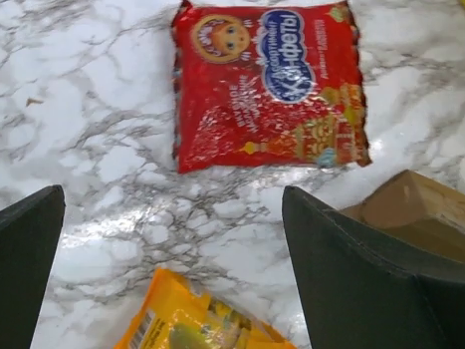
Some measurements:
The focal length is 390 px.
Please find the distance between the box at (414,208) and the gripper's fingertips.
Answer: 0.256 meters.
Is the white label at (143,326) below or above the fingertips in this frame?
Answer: Below.
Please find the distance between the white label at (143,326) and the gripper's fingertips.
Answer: 0.293 meters.
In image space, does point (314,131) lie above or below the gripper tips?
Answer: Above.
